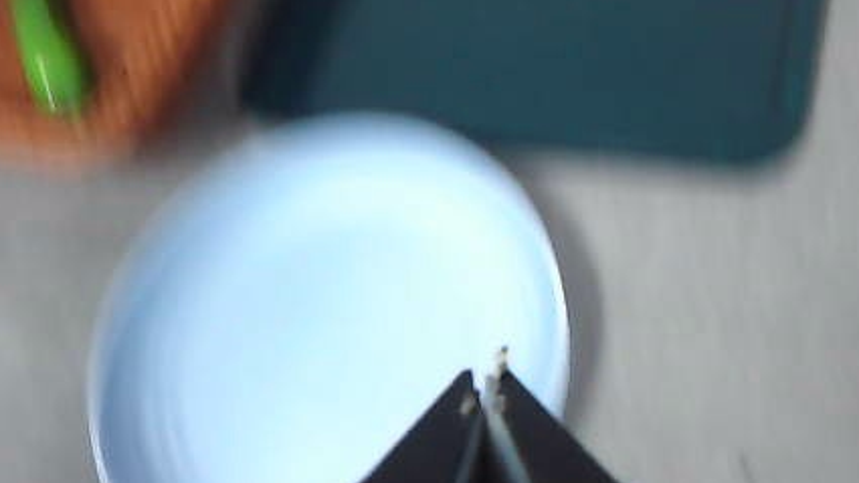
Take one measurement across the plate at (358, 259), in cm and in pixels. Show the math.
Physical span ~ 20.2 cm
Opposite edges: (92, 429), (535, 212)
Apparent span = sqrt((535 - 92)**2 + (429 - 212)**2) = 493 px
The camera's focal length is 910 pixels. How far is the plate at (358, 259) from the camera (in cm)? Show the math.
Distance = focal length * physical span / apparent span = 910 * 20.2 / 493 = 37.3 cm
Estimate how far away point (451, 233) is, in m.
0.39
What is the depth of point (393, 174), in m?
0.40
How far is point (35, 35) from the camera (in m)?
0.45
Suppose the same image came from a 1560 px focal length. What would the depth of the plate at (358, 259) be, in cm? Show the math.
Distance = focal length * physical span / apparent span = 1560 * 20.2 / 493 = 63.9 cm
